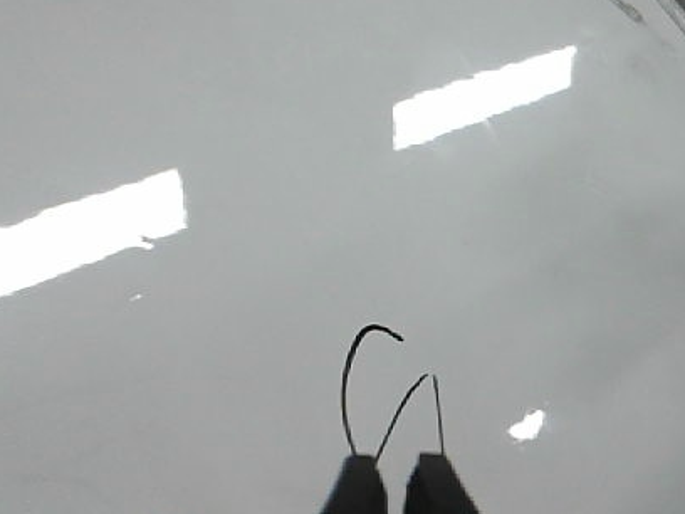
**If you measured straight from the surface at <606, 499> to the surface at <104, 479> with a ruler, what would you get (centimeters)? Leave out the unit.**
22.0

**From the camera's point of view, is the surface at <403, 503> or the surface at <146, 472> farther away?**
surface at <146, 472>

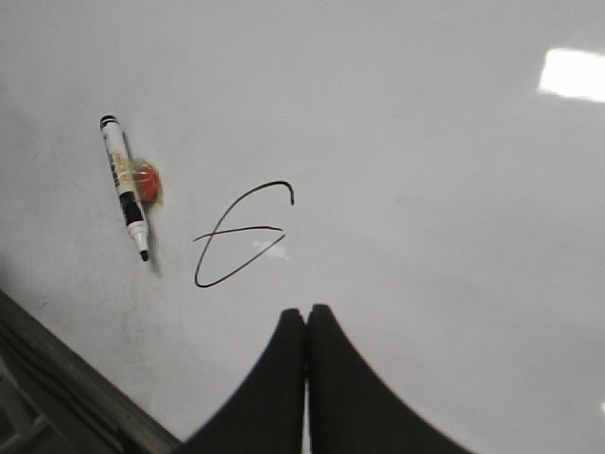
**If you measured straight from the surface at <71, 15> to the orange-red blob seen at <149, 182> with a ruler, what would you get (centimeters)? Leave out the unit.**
24.6

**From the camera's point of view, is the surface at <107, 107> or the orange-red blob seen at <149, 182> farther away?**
surface at <107, 107>

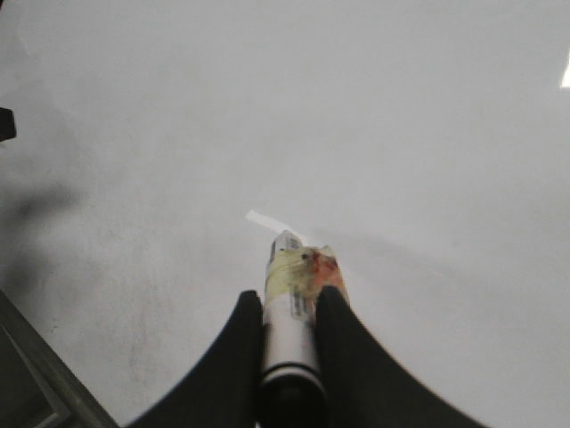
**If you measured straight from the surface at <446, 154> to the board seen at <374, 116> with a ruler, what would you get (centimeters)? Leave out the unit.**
5.1

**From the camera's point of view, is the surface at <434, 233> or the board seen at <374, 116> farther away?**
board seen at <374, 116>

